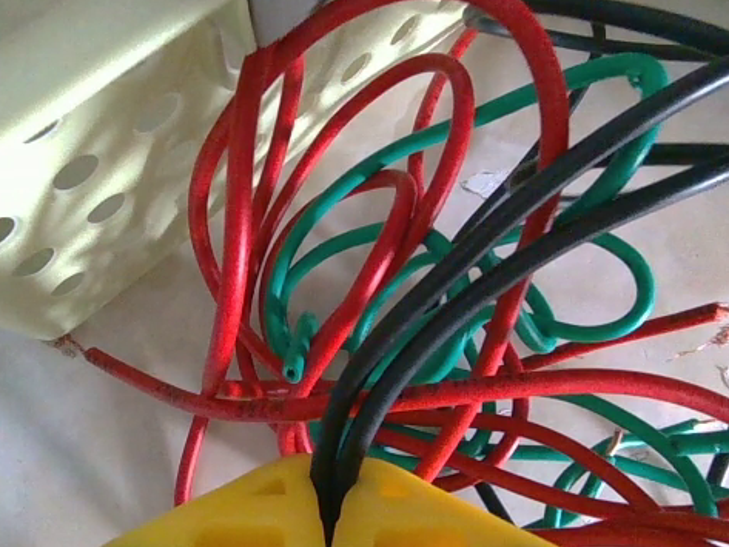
Straight-line distance, the surface at (267, 524) to the surface at (6, 90)? Reply in plain English.
Estimated: 55mm.

Which is the more faraway one, the surface at (215, 520) or the surface at (190, 495)? Reply in plain English.
The surface at (190, 495) is further away.

Which is nearest the camera out of the surface at (267, 524) and the surface at (464, 429)? Reply in plain English.
The surface at (267, 524) is closer.

Hey, which is nearer the camera, the surface at (6, 90) or the surface at (332, 298)? Reply in plain English.
It looks like the surface at (6, 90) is nearer.

i need the depth for the surface at (93, 376)
Reply in plain English.
Roughly 130mm from the viewpoint.

